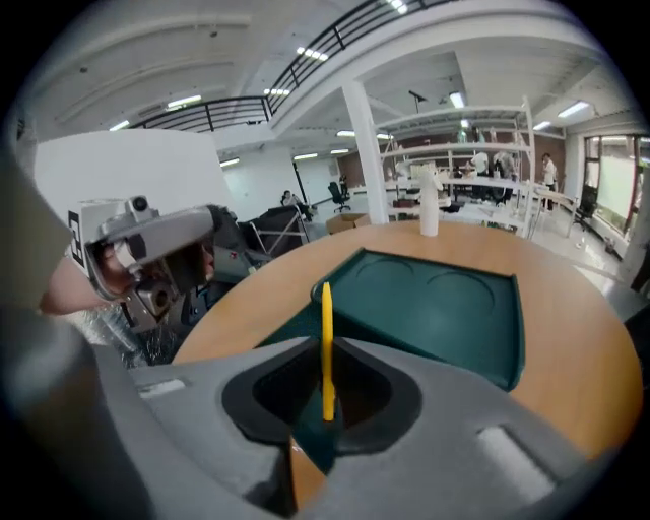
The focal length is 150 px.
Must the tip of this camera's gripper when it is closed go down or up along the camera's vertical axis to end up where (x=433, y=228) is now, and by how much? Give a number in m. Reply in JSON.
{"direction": "up", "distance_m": 0.147}

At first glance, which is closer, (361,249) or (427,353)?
(427,353)

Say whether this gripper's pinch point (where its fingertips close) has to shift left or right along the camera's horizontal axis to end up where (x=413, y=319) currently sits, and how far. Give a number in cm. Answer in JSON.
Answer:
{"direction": "right", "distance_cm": 9.6}

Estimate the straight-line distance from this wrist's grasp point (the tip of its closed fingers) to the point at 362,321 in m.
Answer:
0.069

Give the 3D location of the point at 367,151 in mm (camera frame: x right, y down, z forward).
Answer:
(574, -1534, 1871)

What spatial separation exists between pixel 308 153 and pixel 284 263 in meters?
5.814

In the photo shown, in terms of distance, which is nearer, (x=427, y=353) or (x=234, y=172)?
(x=427, y=353)

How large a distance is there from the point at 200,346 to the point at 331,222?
2.544 m

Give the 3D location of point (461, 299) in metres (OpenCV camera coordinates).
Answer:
(0.149, 0.043, 0.134)

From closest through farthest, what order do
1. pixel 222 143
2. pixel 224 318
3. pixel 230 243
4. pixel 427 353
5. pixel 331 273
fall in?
pixel 427 353 < pixel 331 273 < pixel 224 318 < pixel 230 243 < pixel 222 143

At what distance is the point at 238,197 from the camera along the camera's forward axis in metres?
3.798

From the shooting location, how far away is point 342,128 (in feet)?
12.529

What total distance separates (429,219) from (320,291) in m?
0.381

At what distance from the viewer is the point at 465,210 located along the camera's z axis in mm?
1595

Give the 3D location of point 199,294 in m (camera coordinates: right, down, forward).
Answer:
(-0.530, 0.142, 0.526)

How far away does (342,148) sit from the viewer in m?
5.033

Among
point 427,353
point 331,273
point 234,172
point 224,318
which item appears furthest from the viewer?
point 234,172

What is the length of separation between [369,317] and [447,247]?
35.2 cm

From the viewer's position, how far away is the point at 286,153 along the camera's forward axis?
168.10 inches

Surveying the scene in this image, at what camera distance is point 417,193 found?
2.109 m

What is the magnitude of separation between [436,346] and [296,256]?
0.470m

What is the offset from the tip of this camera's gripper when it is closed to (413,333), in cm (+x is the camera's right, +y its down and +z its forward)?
(9.0, 1.7, 1.9)

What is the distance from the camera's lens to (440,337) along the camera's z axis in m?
0.112

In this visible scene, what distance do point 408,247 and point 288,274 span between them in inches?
13.49

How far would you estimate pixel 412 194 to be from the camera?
2.116 metres

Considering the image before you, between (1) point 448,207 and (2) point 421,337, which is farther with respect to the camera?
(1) point 448,207

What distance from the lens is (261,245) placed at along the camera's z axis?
1285mm
